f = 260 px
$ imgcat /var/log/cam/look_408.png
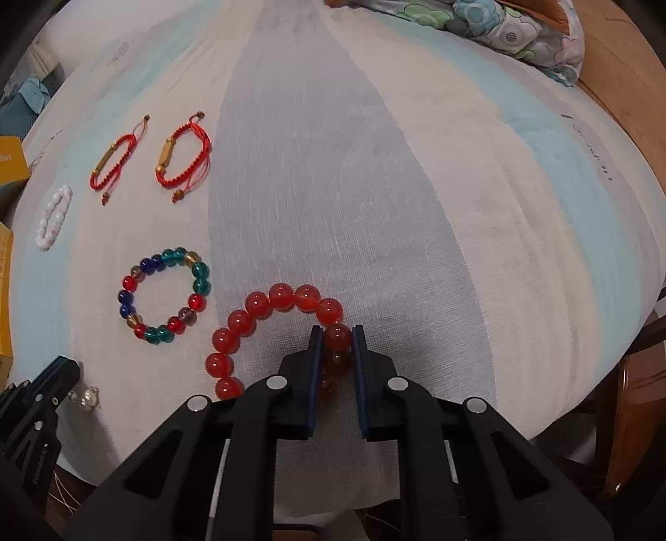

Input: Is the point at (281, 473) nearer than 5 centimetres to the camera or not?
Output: No
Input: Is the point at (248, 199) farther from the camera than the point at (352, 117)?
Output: No
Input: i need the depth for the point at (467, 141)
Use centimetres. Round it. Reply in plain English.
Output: It's about 18 centimetres away.
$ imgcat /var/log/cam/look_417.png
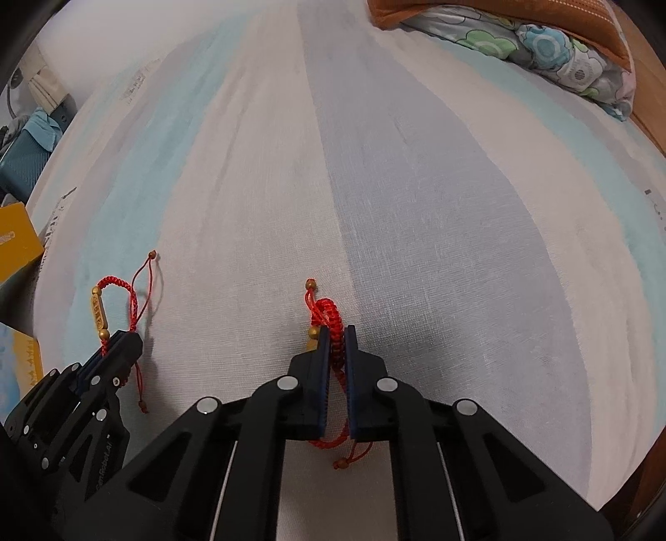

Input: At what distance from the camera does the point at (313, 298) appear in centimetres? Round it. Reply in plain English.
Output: It's roughly 14 centimetres from the lens.
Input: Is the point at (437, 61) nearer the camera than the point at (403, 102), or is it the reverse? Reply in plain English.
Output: The point at (403, 102) is in front.
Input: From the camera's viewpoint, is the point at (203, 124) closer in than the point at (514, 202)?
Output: No
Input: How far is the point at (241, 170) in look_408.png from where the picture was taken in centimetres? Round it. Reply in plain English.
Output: 16 centimetres or so.
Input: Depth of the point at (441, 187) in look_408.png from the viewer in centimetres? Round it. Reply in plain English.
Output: I'd estimate 16 centimetres.
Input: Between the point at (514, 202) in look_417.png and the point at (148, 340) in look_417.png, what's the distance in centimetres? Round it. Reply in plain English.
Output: Best guess: 29 centimetres.
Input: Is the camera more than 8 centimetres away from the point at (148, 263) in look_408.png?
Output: Yes
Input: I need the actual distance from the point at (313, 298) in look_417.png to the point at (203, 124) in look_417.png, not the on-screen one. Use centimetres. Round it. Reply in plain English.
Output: I'd say 28 centimetres.
